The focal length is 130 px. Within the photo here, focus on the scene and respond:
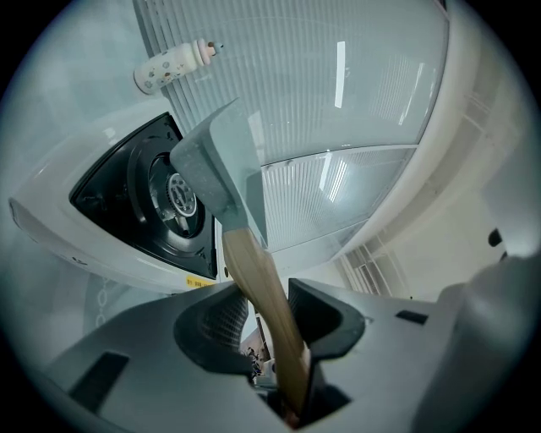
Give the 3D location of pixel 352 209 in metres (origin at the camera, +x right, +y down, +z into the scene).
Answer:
(0.841, -0.074, 1.186)

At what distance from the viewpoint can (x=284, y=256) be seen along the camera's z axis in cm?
175.2

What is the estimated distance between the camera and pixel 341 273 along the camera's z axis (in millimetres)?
3205

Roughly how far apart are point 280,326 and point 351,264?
12.785ft

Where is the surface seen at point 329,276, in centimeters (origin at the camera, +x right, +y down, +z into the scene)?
(164.6, 167.6, 320.8)

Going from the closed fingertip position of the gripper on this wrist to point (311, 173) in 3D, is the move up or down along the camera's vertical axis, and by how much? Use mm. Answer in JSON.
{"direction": "up", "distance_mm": 291}

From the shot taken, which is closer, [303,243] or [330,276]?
[303,243]

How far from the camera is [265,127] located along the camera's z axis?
1.390ft

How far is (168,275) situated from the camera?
105mm

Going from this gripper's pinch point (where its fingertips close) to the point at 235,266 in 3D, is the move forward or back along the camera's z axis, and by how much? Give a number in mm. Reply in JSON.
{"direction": "back", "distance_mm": 26}

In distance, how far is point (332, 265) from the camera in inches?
132.39

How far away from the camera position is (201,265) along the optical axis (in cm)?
17.1

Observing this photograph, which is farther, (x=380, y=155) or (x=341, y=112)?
(x=380, y=155)

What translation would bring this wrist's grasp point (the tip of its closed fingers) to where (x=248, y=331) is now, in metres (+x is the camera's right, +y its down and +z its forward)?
(-0.100, 0.436, 0.322)

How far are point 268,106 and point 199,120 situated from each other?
244 mm

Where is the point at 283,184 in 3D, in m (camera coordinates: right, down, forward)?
(0.072, -0.174, 0.685)

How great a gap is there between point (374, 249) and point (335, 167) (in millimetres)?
3196

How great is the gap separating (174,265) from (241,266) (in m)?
0.10

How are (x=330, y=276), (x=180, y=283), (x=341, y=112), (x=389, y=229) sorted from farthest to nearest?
1. (x=330, y=276)
2. (x=389, y=229)
3. (x=341, y=112)
4. (x=180, y=283)

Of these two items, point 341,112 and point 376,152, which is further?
point 376,152

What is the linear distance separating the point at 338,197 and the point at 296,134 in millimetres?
667

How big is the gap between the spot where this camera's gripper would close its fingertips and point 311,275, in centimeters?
369.8

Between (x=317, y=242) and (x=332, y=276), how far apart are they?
2310mm

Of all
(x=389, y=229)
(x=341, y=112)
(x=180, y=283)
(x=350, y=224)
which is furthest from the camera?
(x=389, y=229)

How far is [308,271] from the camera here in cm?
331.7

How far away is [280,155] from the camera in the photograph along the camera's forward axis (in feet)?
1.75

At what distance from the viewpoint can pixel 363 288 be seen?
101.17 inches
